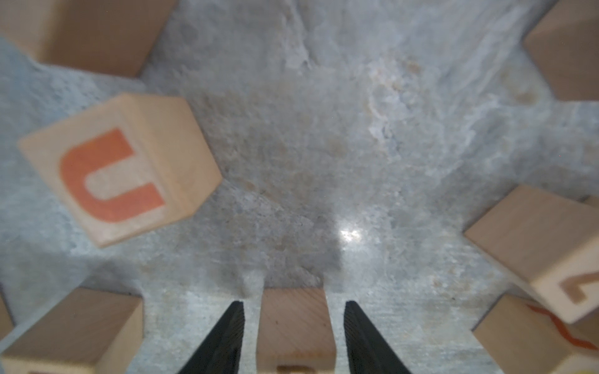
Between point [89, 64] and point [406, 109], the one more in the foreground is point [89, 64].
The camera sees point [389, 230] at a depth of 3.7 inches.
Of the two, point [526, 18] and point [520, 320], the one nearest the camera is point [526, 18].
Point [479, 73] is at a depth of 2.9 inches.
